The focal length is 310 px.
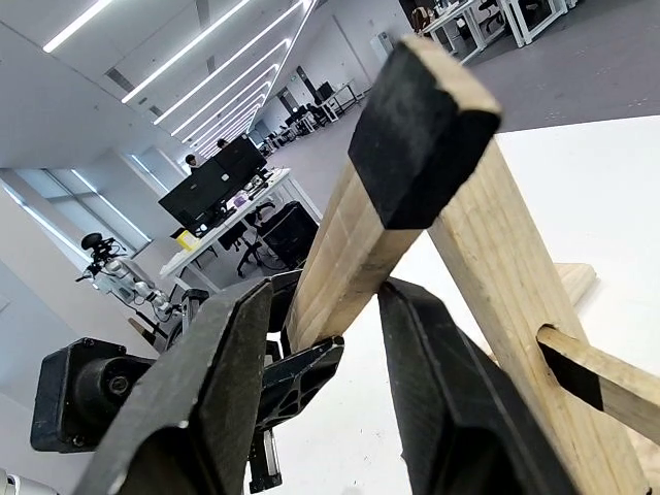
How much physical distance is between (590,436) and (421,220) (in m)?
0.15

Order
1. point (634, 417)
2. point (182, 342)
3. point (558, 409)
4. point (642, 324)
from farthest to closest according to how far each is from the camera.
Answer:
point (642, 324)
point (558, 409)
point (634, 417)
point (182, 342)

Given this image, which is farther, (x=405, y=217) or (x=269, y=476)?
(x=269, y=476)

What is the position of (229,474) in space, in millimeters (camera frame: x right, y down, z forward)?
(-20, 43, 65)

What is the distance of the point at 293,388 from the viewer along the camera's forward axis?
0.405 ft

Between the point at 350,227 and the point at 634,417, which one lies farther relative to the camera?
the point at 634,417

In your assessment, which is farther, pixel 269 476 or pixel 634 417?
pixel 269 476

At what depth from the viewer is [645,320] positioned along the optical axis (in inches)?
9.50

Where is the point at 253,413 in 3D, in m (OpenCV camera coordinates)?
(-0.019, 0.038, 0.081)

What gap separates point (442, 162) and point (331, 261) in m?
0.05

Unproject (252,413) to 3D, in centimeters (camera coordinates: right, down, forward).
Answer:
(-1.9, 3.7, 7.9)

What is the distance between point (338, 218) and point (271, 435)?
0.13 metres

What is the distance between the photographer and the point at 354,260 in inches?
3.23

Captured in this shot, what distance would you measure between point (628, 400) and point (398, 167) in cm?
11.8

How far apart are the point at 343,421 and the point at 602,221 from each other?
35.5cm

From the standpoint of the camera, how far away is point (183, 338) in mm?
66

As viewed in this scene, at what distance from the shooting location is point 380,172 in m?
0.07

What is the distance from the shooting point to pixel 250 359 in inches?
3.07

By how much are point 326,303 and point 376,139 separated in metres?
0.05

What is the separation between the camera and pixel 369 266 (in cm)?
8.1

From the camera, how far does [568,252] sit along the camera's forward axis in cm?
33.4

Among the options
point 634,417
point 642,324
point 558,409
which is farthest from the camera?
point 642,324

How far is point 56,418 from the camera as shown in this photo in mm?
146
